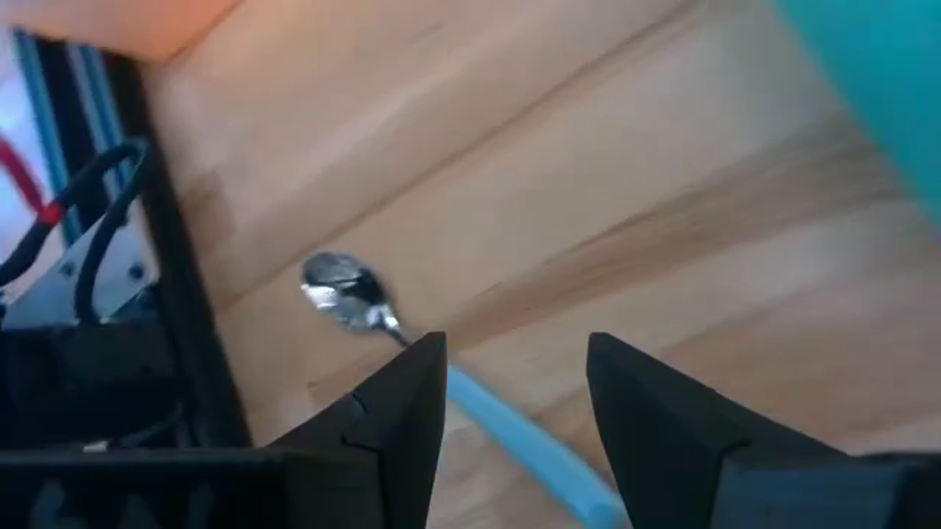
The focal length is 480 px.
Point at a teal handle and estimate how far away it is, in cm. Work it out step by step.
Position in the image: (574, 482)
Endpoints: (520, 462), (547, 433)
Apparent size = sqrt((547 - 520)^2 + (462 - 433)^2) = 40 px
Actual size ≈ 1.4 cm
Distance = focal length * actual size / apparent size = 480 * 1.4 / 40 = 16.8 cm
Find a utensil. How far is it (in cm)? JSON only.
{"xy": [341, 285], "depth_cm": 21.1}
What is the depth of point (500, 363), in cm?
18.2
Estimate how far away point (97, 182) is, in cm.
25.5
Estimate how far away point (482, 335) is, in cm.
18.5
